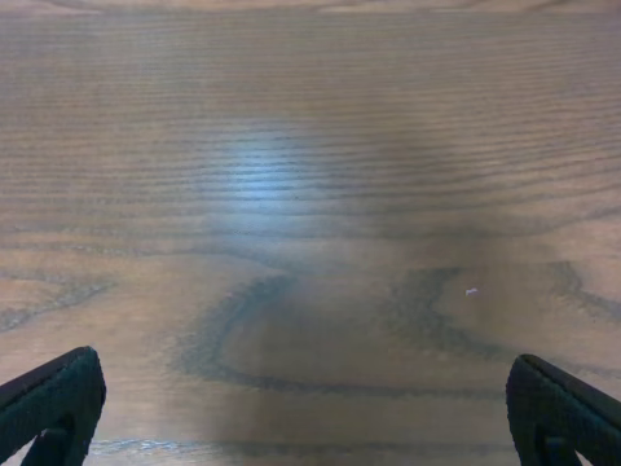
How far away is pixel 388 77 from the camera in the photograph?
24.8cm

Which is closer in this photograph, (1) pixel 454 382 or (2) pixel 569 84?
(1) pixel 454 382

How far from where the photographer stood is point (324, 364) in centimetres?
17.5

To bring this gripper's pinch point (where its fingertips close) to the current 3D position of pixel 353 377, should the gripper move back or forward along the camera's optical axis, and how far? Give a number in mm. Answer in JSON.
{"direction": "forward", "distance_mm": 78}

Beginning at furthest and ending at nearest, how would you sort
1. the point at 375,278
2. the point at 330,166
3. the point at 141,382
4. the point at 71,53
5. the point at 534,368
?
the point at 71,53 → the point at 330,166 → the point at 375,278 → the point at 141,382 → the point at 534,368

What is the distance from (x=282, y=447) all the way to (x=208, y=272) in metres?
0.08

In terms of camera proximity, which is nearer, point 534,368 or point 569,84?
point 534,368

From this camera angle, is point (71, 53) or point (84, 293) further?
point (71, 53)

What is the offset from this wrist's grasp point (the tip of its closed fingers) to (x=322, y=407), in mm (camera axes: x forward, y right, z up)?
(72, 7, -35)

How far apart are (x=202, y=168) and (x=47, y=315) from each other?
0.10 meters

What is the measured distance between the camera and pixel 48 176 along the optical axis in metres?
0.20

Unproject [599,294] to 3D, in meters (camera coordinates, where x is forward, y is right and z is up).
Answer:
(0.197, 0.135, -0.029)

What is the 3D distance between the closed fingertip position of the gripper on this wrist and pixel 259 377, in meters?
0.08

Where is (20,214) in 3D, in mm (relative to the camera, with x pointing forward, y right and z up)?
(194, -137, 9)

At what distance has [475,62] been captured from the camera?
10.15 inches

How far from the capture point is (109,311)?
0.18 metres

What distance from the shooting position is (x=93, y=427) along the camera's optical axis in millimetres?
94

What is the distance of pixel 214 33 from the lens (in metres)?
0.26

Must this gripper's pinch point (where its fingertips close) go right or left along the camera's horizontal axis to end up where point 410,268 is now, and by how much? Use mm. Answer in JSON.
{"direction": "right", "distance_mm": 49}

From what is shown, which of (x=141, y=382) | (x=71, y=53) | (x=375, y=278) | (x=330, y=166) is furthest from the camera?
(x=71, y=53)

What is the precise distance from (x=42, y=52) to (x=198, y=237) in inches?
6.14

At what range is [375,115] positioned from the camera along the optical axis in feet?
0.77

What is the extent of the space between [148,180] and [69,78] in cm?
8.6

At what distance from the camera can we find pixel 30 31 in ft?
0.81

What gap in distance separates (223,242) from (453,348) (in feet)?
0.37

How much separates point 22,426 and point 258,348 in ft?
0.36

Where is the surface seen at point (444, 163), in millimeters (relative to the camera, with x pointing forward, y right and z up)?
(223, 71, 37)
